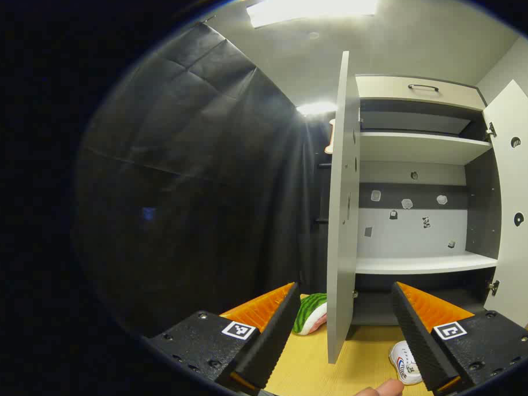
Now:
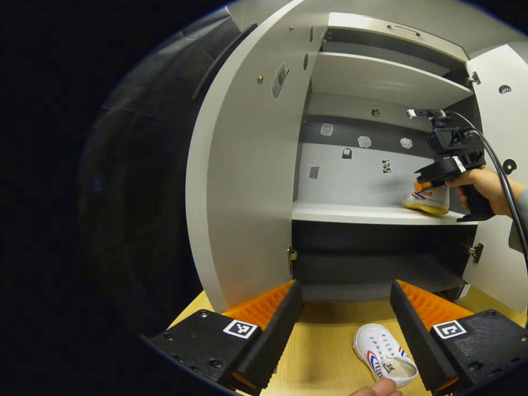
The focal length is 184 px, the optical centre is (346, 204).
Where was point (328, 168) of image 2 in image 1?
[379, 228]
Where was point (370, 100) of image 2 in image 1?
[408, 163]
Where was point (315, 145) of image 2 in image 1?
[367, 209]
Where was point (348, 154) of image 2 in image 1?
[394, 215]
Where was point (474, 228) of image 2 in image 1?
[493, 269]
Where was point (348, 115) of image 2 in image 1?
[392, 180]
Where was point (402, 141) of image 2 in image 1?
[438, 198]
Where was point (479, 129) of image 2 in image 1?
[498, 182]
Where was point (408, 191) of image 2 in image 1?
[444, 243]
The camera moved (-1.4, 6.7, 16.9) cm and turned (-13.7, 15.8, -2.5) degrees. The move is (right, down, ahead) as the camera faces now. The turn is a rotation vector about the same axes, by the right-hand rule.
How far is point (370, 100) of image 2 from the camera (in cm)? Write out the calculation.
Same point in image 1: (408, 163)
Lens distortion: too large to triangulate
Estimated depth ≈ 61.9 cm
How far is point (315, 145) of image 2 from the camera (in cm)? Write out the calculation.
Same point in image 1: (367, 209)
Lens distortion: too large to triangulate
Estimated depth ≈ 62.3 cm
